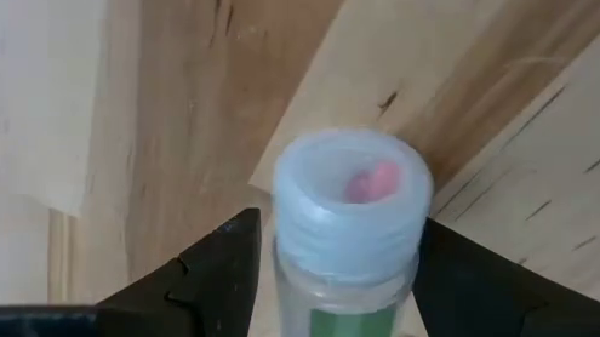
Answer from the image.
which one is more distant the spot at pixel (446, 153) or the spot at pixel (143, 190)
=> The spot at pixel (143, 190)
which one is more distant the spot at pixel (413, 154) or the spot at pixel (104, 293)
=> The spot at pixel (104, 293)
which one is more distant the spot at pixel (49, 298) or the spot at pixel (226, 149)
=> The spot at pixel (49, 298)
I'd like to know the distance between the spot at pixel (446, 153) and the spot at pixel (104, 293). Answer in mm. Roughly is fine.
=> About 145 mm
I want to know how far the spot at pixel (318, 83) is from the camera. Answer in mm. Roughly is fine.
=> About 84 mm
